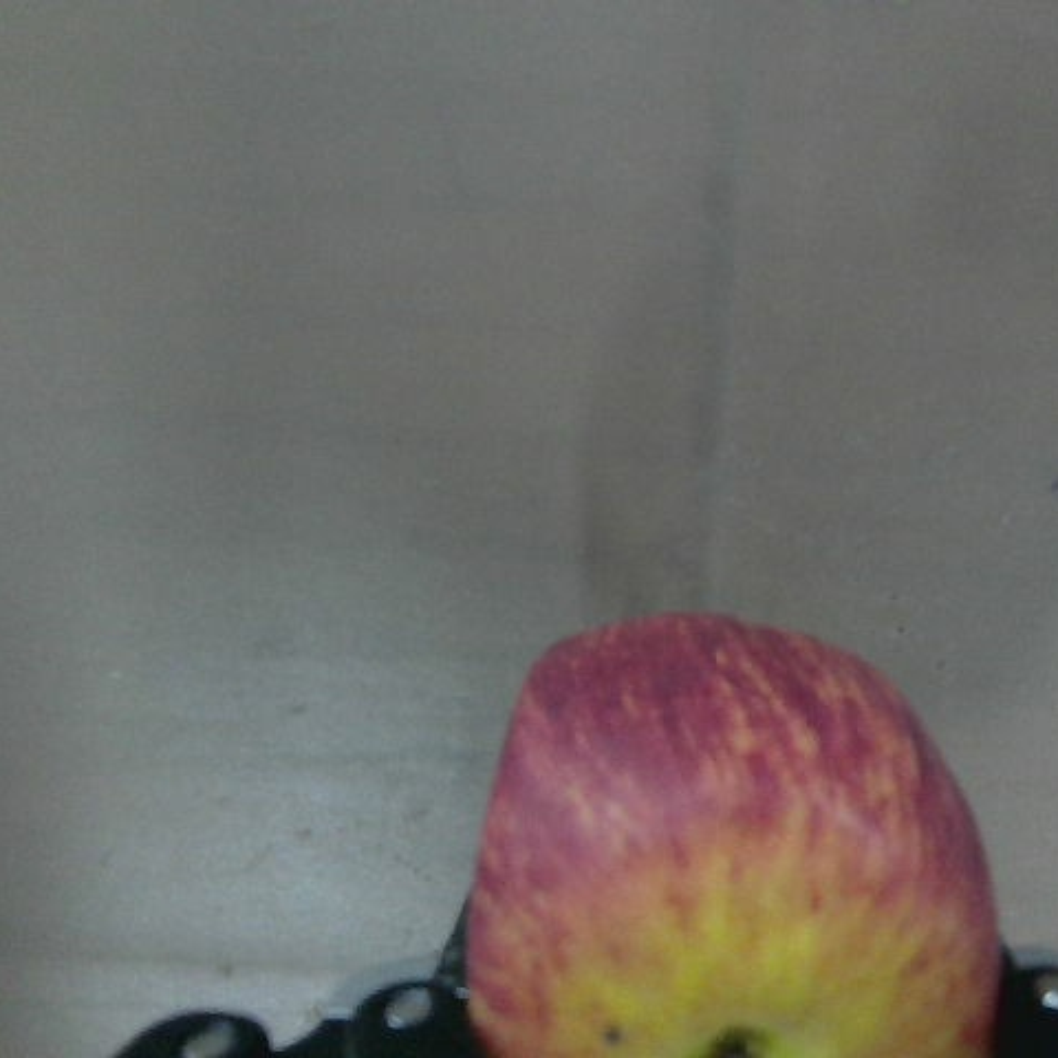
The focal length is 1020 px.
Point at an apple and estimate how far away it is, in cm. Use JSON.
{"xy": [732, 860], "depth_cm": 10.3}
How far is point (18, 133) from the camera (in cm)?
17.3
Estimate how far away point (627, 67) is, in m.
0.170
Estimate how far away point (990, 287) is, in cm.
17.5
